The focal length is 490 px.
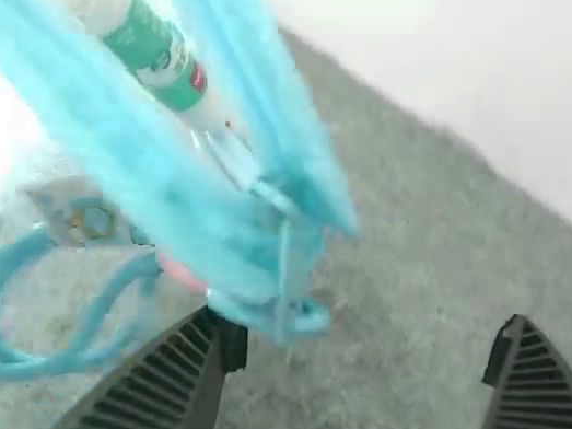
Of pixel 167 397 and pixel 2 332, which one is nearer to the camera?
pixel 167 397

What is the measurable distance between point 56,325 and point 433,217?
0.886 ft

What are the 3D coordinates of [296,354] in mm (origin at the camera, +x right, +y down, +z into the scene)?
(7, 84, 297)

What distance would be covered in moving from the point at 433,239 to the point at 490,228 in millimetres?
53

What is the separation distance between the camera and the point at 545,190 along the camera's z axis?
420mm

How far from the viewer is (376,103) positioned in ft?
1.49

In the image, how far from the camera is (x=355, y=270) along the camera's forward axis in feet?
1.11

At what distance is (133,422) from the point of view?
87mm

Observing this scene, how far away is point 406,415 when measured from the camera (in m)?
0.29

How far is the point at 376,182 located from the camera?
392 millimetres

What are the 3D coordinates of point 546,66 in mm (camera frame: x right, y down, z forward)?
(203, -115, 384)

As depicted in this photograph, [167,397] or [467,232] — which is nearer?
[167,397]

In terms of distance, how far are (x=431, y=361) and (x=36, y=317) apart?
0.779ft

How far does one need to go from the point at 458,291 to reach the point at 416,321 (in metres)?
0.04

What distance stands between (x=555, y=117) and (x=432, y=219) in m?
0.14

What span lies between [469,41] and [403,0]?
0.07 meters

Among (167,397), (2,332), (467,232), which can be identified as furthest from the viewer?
(467,232)

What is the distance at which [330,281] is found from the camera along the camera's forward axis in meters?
0.33

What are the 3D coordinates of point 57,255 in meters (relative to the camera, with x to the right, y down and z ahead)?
(-0.143, 0.026, 0.312)

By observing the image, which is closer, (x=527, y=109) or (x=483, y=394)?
(x=483, y=394)

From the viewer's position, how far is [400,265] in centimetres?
34.7

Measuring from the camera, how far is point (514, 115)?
1.370 feet

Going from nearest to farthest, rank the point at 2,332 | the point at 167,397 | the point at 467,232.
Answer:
the point at 167,397
the point at 2,332
the point at 467,232
